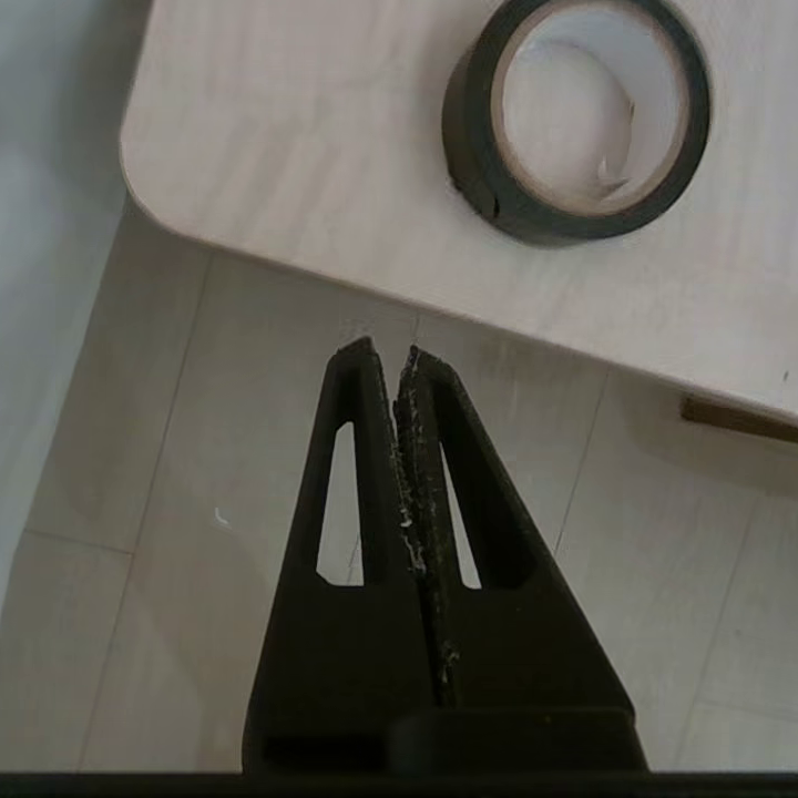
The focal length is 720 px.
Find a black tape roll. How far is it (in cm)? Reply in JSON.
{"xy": [523, 214], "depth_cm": 15.7}
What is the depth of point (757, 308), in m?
0.18
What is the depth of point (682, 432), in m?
0.75
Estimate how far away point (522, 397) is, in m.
0.72
